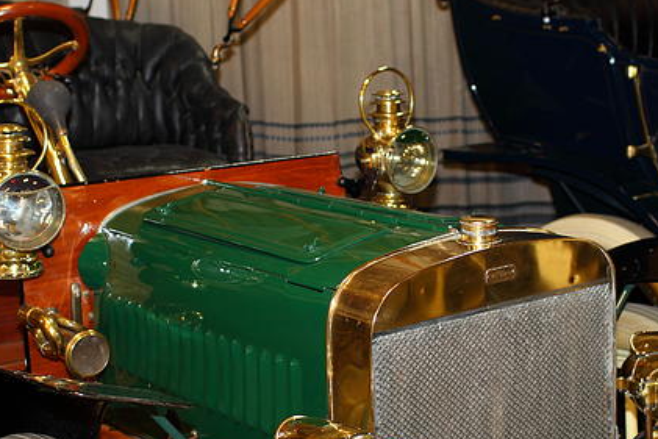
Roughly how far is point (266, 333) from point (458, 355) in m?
0.34

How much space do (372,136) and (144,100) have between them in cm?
140

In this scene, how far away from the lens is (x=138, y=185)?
268 cm

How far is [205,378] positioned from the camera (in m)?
2.30

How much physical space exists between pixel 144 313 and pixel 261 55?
289 centimetres

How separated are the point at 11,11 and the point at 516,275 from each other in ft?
4.28

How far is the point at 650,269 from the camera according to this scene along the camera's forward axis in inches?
95.8

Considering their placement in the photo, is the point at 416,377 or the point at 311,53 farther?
the point at 311,53

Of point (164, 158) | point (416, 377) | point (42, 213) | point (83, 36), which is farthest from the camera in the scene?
point (164, 158)

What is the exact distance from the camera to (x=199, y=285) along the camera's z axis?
7.56 feet

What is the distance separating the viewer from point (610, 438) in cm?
222

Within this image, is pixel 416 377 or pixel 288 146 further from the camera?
pixel 288 146

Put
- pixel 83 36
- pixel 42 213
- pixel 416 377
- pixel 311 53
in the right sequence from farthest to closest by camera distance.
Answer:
pixel 311 53 > pixel 83 36 > pixel 42 213 > pixel 416 377

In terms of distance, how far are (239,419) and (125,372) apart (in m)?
0.40

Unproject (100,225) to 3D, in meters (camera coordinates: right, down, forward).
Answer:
(-0.47, 0.01, 2.63)

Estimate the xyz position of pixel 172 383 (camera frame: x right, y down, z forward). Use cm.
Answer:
(-29, 31, 239)

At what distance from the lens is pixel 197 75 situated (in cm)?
412

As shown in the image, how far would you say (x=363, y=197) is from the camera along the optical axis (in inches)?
117

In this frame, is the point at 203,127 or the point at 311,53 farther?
the point at 311,53

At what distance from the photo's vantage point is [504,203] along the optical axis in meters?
5.76

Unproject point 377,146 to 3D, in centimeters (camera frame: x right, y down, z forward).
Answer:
(11, -17, 289)

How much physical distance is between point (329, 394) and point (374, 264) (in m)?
0.22

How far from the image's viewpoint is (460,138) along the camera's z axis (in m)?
5.56
